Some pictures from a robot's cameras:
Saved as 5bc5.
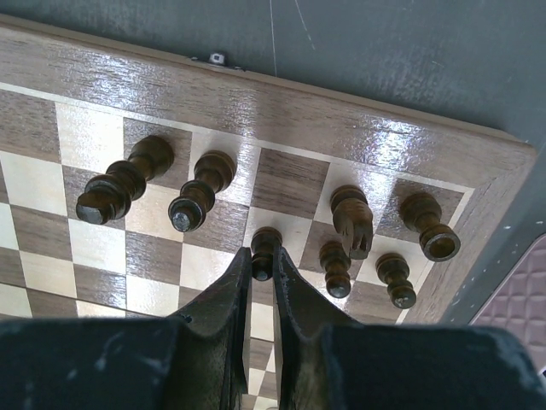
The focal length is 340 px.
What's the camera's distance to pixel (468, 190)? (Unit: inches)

5.8 in

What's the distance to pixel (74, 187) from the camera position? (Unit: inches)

6.4 in

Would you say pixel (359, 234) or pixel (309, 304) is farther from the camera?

pixel (359, 234)

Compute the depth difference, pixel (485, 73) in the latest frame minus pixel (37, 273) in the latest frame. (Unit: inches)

-1.8 in

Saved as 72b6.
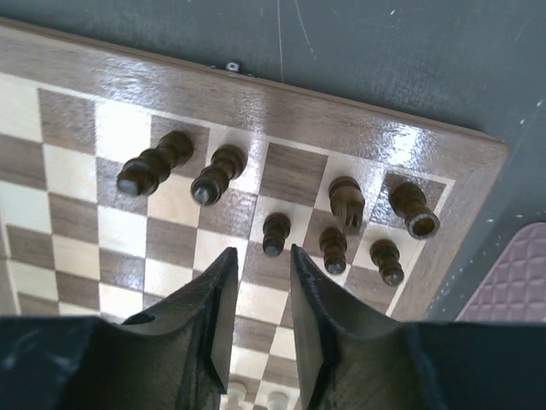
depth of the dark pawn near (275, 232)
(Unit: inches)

6.8 in

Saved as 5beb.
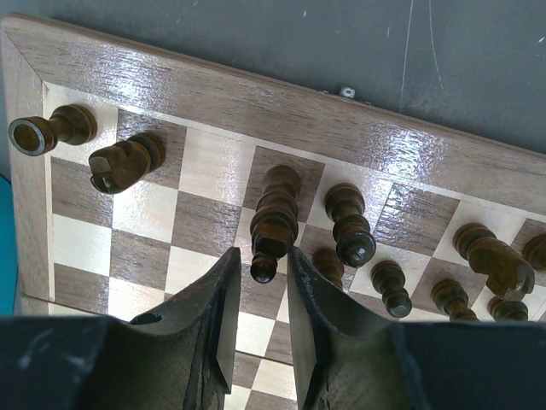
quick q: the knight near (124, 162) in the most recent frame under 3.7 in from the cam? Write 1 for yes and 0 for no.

0

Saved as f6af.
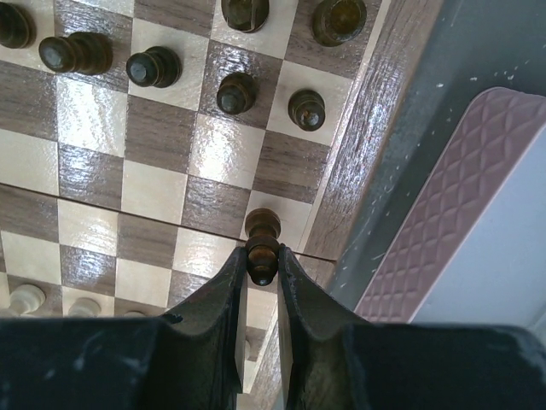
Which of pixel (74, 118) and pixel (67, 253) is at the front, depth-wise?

pixel (74, 118)

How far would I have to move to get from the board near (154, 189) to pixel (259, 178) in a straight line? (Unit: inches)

2.0 in

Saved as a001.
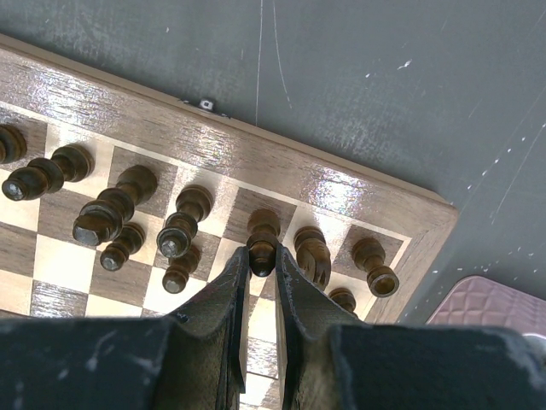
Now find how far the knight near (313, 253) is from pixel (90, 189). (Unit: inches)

4.5 in

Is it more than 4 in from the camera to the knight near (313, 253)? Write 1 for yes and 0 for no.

1

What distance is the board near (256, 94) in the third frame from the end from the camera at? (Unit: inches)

5.3 in

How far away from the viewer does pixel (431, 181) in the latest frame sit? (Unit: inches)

7.5 in

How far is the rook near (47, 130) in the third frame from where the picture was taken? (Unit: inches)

4.7 in

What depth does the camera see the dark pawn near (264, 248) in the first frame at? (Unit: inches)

6.1 in

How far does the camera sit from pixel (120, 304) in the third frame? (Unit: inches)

7.3 in

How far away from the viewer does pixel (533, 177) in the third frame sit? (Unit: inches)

5.4 in

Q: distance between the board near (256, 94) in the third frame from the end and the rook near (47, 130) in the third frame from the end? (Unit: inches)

3.1 in

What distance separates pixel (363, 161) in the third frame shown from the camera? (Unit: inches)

5.6 in

